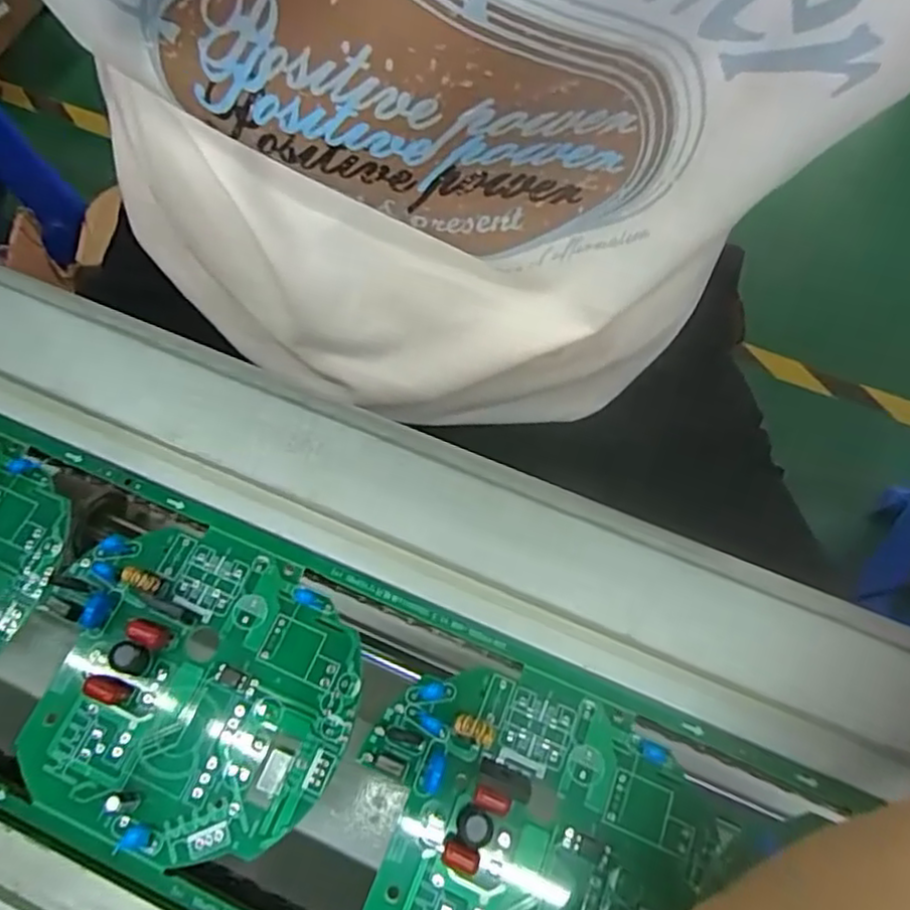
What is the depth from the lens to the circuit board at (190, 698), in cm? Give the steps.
Opposite edges: (255, 546), (138, 857)
Real size parallel to the image plane ~ 9.4 cm
Size in the image = sqrt((255 - 138)**2 + (857 - 546)**2) = 332 px
Focal length ~ 670 px
Distance from the camera = focal length * real size / size in the image = 670 * 9.4 / 332 = 19.0 cm
